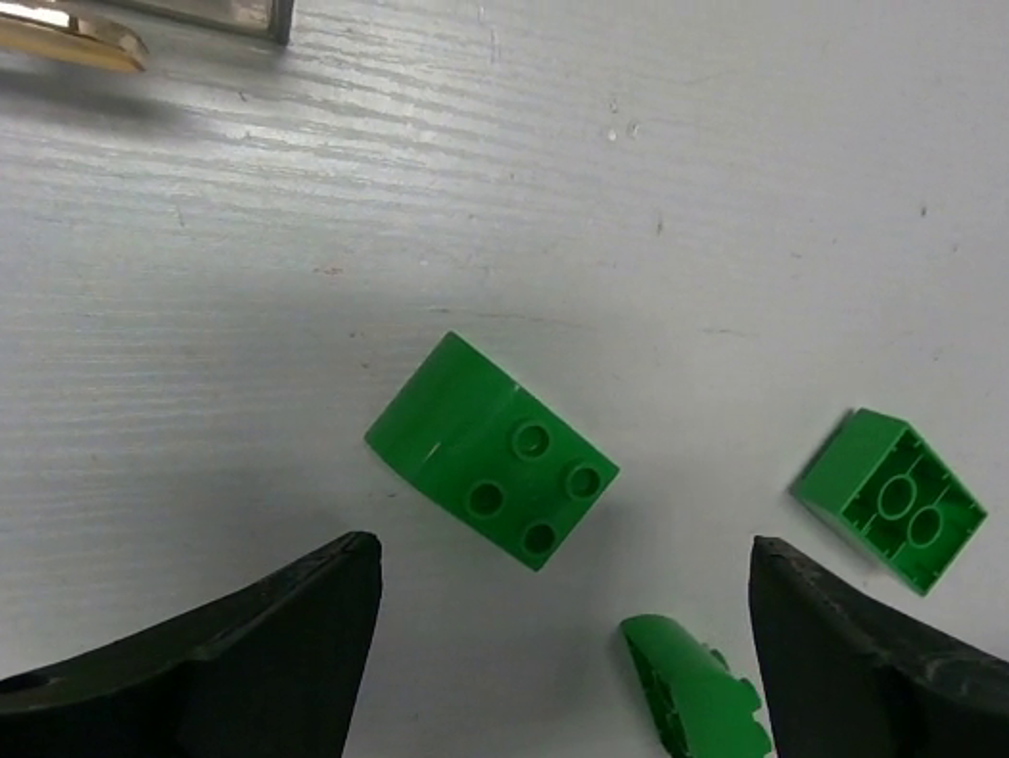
At its longest, the green brick measures roughly 5.0 cm.
For the green brick versus the wedge, closer to the camera is the green brick.
For the green brick, the width is 3.1 cm.
